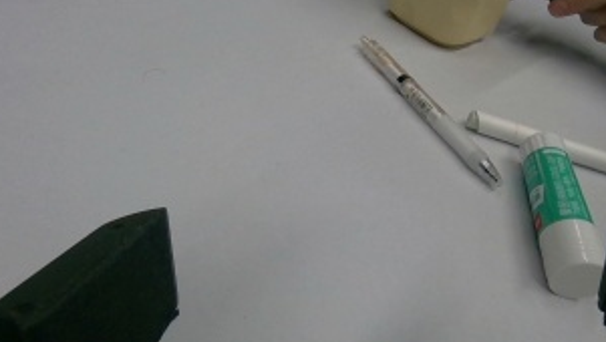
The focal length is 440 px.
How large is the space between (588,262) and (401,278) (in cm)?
7.8

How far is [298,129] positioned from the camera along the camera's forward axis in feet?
0.773

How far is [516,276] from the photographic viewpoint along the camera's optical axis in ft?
0.616

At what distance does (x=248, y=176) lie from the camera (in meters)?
0.204

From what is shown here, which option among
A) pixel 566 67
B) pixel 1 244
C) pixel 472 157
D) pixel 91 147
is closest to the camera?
pixel 1 244

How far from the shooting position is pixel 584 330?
17.3 centimetres

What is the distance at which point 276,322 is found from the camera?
15.4cm

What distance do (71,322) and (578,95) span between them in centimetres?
38.9

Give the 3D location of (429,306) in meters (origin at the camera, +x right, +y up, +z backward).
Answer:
(0.051, -0.055, -0.169)

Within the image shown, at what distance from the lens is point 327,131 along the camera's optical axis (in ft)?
0.786

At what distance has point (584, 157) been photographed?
0.856 ft

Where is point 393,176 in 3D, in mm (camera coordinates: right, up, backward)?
(47, -3, -223)

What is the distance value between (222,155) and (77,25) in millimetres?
132

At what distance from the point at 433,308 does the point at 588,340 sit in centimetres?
7.1

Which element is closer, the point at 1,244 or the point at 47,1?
the point at 1,244

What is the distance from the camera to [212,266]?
166mm

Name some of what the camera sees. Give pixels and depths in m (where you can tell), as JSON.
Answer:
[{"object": "white stick", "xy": [576, 153]}, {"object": "green-and-white glue stick", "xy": [558, 204], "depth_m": 0.194}, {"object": "silver pen", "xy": [429, 111], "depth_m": 0.258}]

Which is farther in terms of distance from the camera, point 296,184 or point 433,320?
point 296,184
